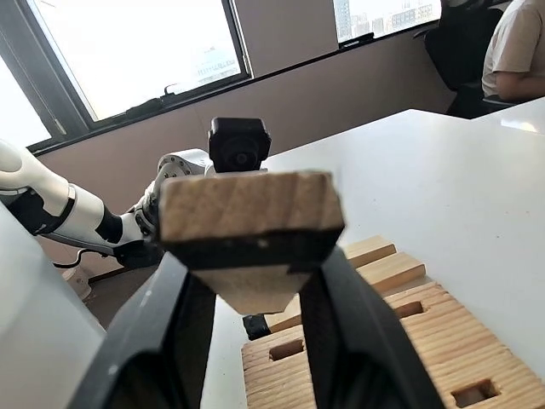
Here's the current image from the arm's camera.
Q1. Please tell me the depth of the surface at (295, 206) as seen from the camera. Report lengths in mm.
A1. 51 mm

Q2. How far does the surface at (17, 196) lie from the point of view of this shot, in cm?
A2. 30.0 cm

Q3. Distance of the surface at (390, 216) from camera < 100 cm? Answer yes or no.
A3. Yes

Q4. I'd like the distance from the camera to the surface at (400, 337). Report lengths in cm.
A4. 5.6 cm

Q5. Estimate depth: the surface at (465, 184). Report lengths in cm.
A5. 46.5 cm

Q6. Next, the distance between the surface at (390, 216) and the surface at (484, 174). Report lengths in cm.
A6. 19.7 cm

